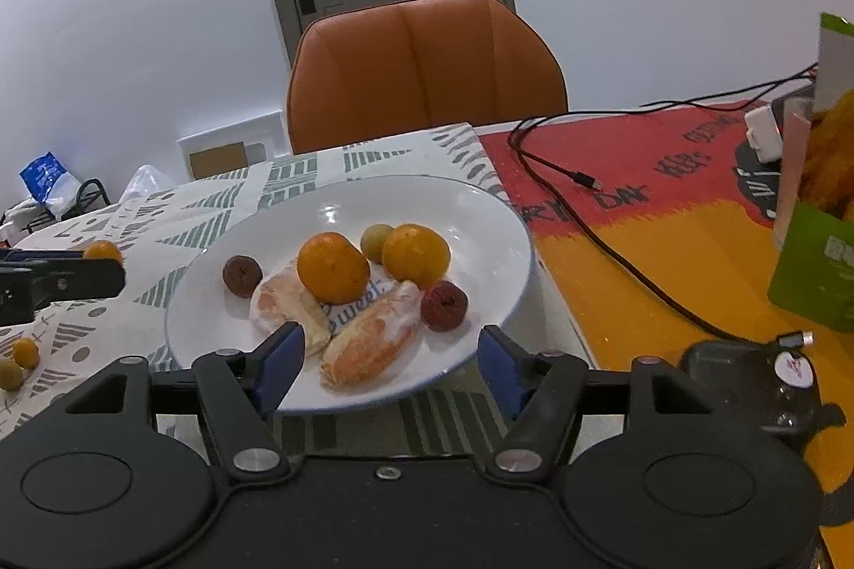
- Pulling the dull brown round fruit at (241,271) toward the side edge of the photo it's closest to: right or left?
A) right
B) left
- B
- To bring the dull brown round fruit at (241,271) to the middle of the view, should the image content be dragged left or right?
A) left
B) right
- B
